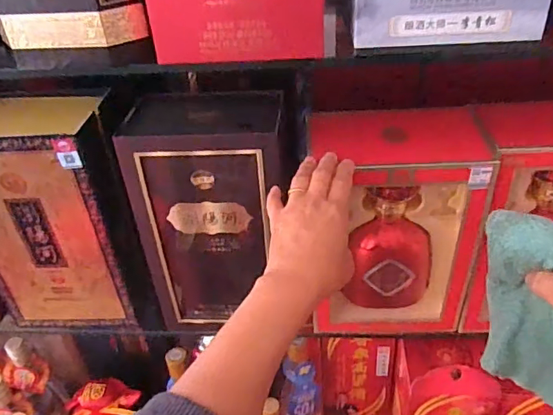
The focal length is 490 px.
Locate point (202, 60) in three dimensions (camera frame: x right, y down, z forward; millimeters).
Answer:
(-66, -131, 437)

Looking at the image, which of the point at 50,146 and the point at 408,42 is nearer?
the point at 408,42

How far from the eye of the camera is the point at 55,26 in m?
0.430

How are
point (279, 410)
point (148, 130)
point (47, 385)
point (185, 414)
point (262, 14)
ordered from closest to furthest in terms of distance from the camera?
point (185, 414) < point (262, 14) < point (148, 130) < point (279, 410) < point (47, 385)

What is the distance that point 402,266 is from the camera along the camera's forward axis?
583 mm

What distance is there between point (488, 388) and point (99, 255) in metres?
0.553

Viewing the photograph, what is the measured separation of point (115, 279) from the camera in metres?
0.632

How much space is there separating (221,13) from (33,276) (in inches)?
16.88

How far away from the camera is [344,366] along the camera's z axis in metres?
0.870

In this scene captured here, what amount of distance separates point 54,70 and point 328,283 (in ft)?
1.026

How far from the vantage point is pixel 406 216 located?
0.572 m

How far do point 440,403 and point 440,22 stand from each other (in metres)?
0.547

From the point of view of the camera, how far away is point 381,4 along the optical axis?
407 mm

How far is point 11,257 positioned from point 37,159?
0.166m

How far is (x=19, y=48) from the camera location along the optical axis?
1.456ft

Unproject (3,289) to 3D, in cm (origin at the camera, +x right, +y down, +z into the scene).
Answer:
(-36.1, 10.8, 64.9)

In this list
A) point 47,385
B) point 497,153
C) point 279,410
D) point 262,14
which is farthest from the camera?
point 47,385

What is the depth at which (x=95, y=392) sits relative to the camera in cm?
79.8

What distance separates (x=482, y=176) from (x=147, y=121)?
354 millimetres

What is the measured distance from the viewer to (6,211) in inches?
22.52

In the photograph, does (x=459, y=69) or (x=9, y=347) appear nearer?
(x=459, y=69)

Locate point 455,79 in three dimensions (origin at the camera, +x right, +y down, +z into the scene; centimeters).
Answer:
(19.1, -13.7, 52.5)

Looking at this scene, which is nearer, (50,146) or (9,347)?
(50,146)
